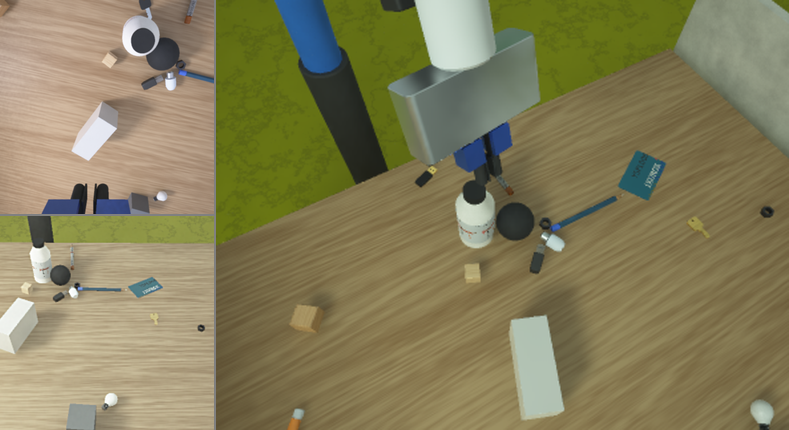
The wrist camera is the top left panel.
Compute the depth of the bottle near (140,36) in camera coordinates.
0.234 meters.
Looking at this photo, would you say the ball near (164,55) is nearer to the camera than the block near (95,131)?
Yep.
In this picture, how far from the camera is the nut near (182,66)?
0.363 meters.
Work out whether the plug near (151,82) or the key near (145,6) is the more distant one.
The plug.
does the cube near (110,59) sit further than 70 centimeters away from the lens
Nope.
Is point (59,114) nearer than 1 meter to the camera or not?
Yep.
